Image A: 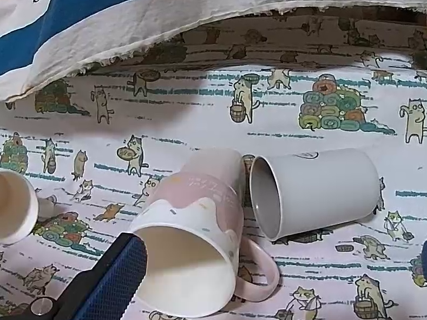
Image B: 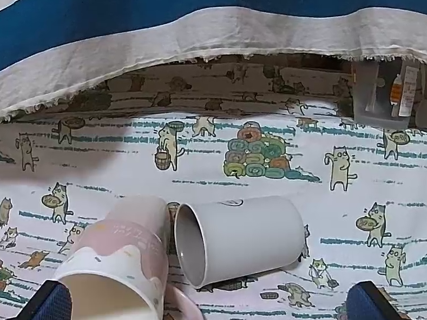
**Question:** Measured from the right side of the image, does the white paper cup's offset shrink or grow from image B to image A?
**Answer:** shrink

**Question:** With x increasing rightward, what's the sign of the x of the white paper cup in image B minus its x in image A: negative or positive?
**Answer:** negative

